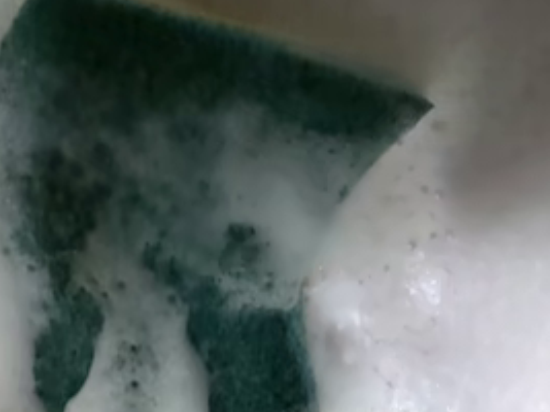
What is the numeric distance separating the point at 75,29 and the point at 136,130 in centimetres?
1.9

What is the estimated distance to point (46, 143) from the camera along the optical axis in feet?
0.38

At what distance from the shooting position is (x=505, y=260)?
0.442 ft

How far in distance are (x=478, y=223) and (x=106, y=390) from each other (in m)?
0.08

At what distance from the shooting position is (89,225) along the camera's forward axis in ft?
0.39

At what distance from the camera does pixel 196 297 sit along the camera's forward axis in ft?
0.40

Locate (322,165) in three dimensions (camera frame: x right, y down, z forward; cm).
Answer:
(0.8, -0.7, 12.0)

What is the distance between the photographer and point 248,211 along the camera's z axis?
120 mm

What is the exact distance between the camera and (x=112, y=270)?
12.0cm

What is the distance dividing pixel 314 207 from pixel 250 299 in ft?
0.07

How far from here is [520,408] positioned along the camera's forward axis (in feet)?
0.46

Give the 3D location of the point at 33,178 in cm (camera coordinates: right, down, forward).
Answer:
(-4.3, -0.5, 11.6)

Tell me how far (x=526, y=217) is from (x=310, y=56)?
5.2cm

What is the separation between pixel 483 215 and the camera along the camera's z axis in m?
0.13

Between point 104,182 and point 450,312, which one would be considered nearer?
point 104,182

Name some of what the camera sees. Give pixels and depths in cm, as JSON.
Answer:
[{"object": "sudsy green sponge", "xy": [176, 312], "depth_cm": 12.3}]

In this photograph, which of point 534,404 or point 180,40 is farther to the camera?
point 534,404
